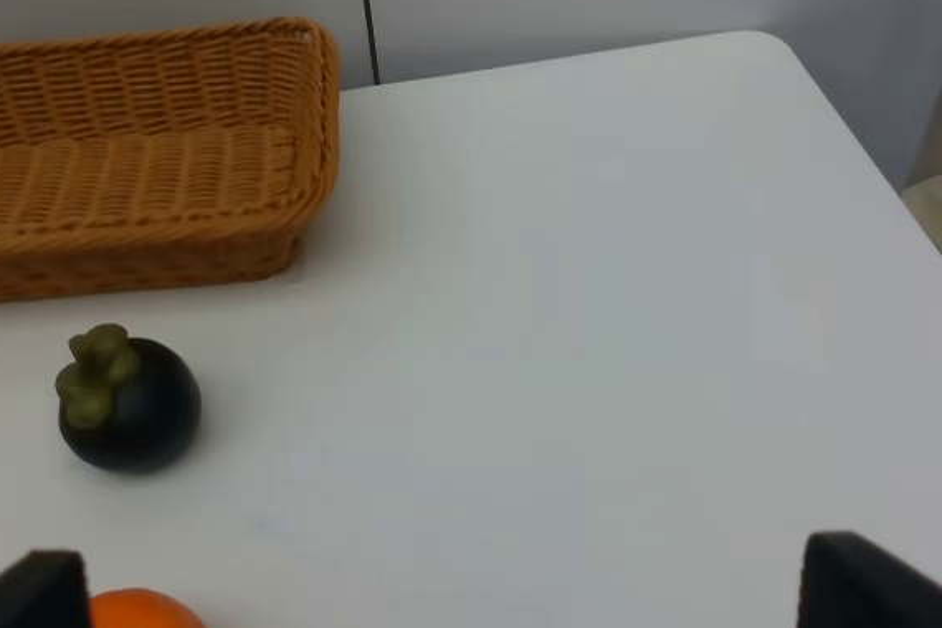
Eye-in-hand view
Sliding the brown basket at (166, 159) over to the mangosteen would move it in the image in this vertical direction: down.
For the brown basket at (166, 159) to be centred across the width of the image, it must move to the right.
